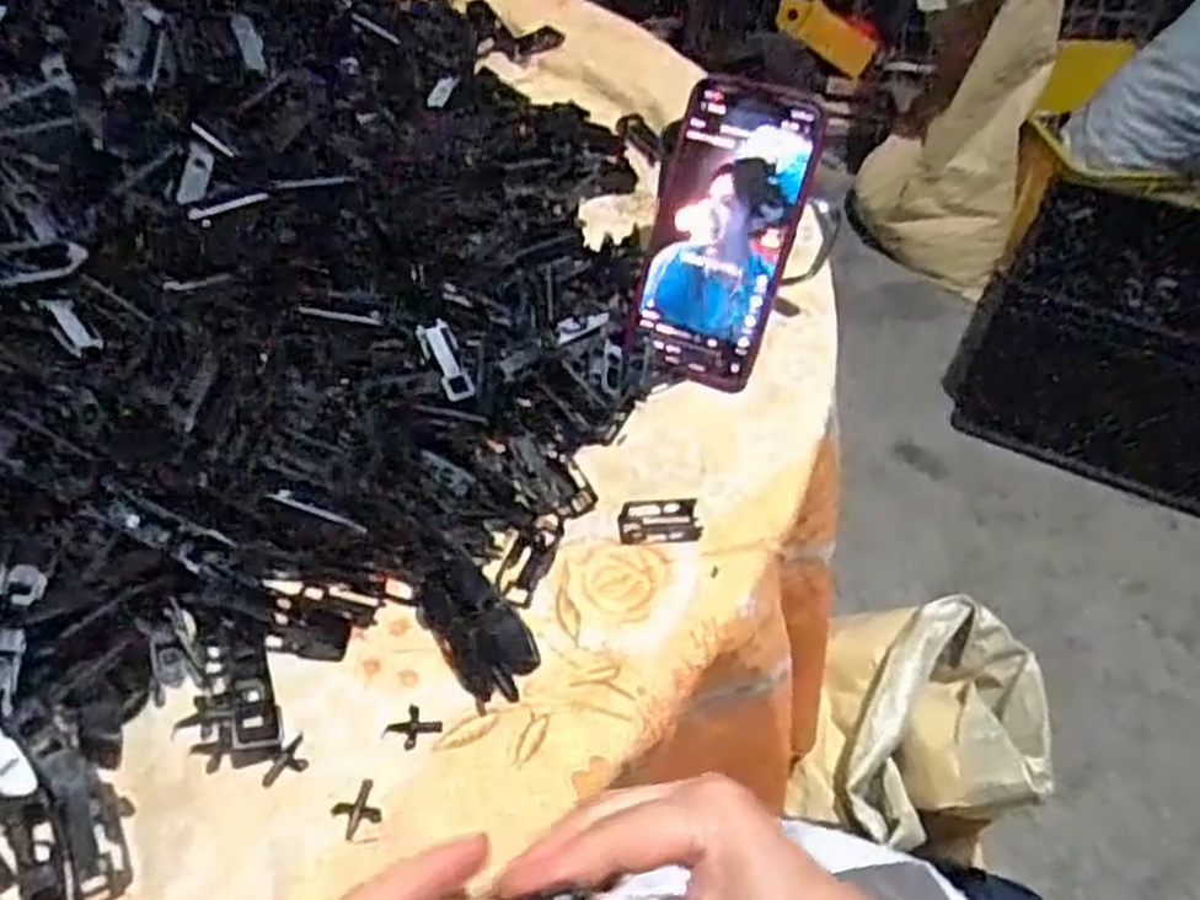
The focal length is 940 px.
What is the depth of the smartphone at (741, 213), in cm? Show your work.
Edges: (767, 83), (673, 375)
Real span parallel to the image plane ≈ 17.1 cm
Span in the image = √((767 - 673)² + (375 - 83)²) = 307 px
Depth = focal length × real span / span in the image = 940 × 17.1 / 307 = 52.4 cm
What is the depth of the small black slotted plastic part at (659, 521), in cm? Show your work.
Edges: (617, 524), (698, 520)
Real span parallel to the image plane ≈ 4.1 cm
Span in the image = √((698 - 617)² + (524 - 520)²) = 81 px
Depth = focal length × real span / span in the image = 940 × 4.1 / 81 = 47.6 cm
